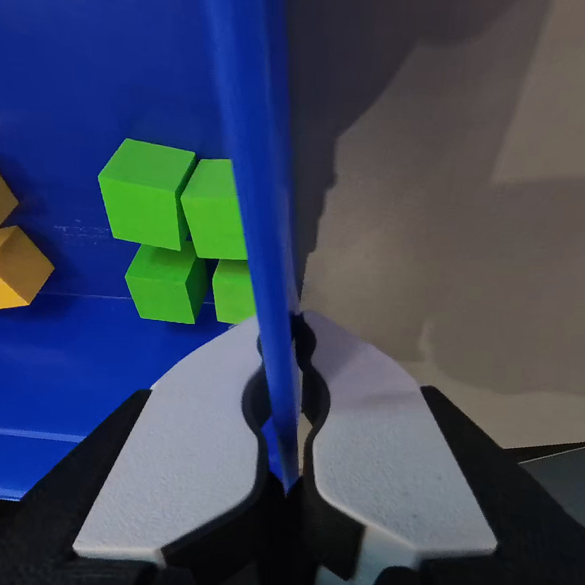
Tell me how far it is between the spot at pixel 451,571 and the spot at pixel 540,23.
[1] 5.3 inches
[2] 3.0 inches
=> 1
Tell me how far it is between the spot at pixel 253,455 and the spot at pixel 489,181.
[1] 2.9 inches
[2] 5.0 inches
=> 2
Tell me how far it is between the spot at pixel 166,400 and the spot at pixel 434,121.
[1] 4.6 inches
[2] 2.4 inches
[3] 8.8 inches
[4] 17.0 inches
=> 1
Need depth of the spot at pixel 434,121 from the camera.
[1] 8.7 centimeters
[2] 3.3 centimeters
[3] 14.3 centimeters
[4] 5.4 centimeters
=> 3
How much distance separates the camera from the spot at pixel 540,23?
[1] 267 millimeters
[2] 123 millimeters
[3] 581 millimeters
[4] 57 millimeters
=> 2
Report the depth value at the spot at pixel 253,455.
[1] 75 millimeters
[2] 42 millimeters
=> 1
